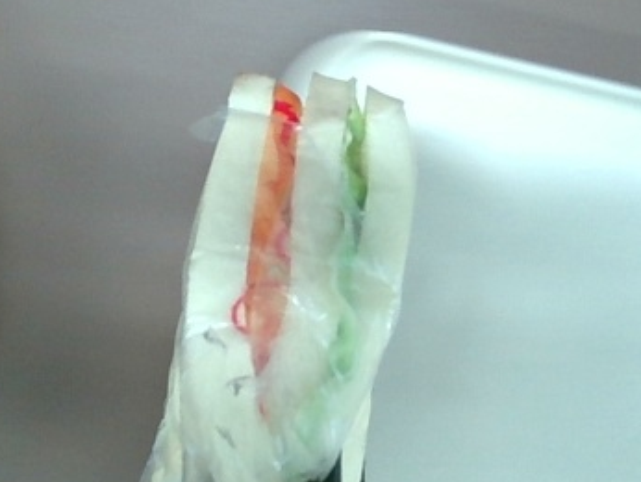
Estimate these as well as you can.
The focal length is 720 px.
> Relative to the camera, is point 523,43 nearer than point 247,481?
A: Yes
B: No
B
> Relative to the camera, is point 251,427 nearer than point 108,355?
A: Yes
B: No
A
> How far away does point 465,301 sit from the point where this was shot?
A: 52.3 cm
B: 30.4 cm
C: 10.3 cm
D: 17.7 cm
B
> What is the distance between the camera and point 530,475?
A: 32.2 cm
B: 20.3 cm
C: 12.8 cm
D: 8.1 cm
A
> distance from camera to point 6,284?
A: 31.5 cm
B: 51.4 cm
A
